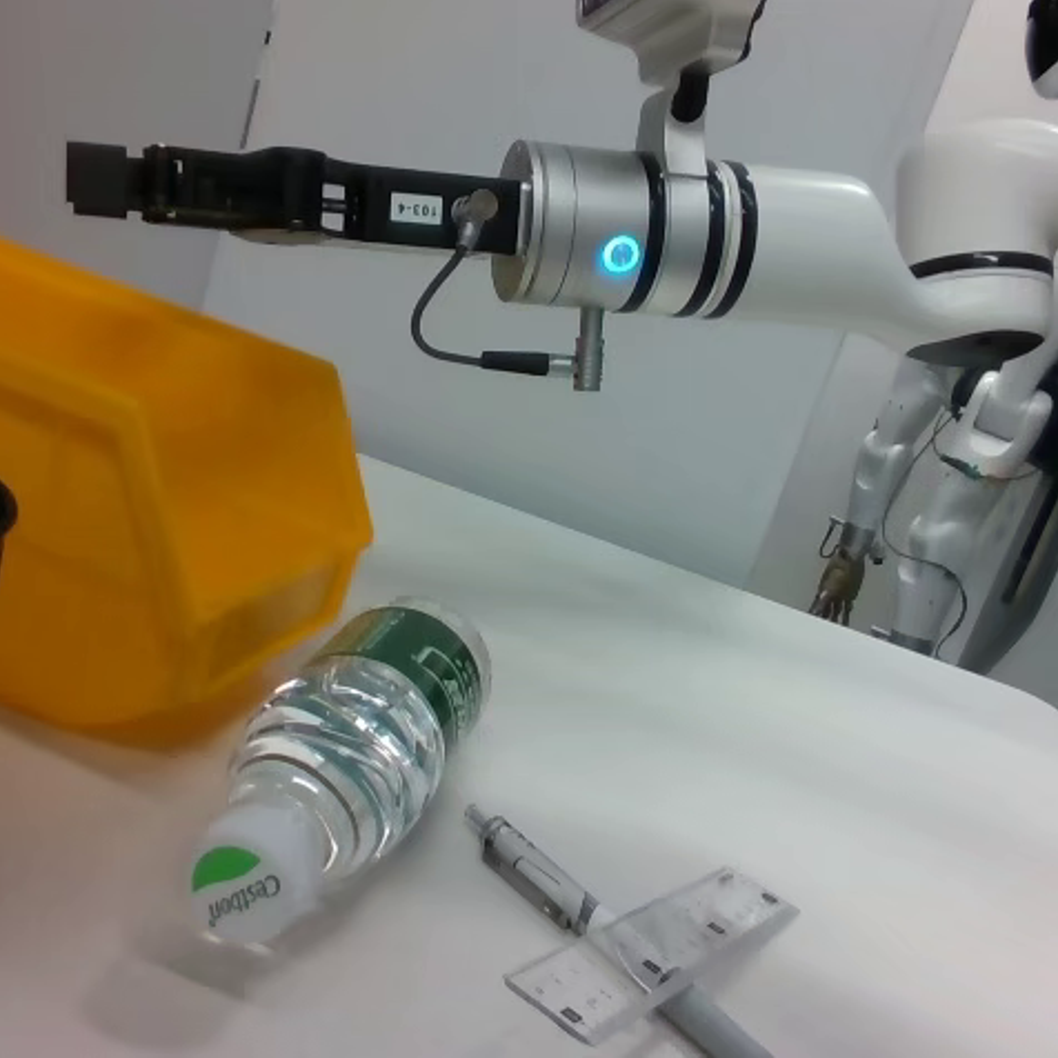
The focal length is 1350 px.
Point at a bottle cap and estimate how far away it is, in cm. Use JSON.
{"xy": [258, 863], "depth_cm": 34.4}
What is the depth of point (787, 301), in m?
0.555
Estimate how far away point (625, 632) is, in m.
0.708
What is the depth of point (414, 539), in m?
0.755
